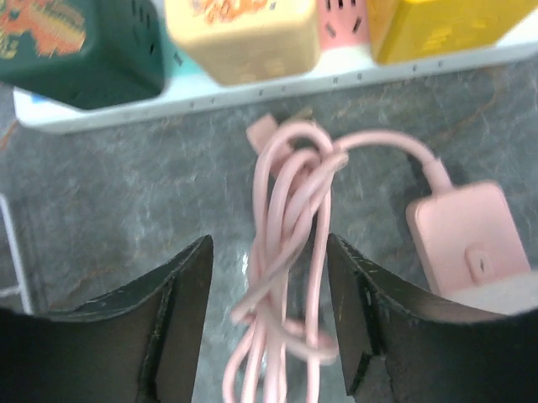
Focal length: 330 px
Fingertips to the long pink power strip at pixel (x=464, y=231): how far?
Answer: Roughly 95 millimeters.
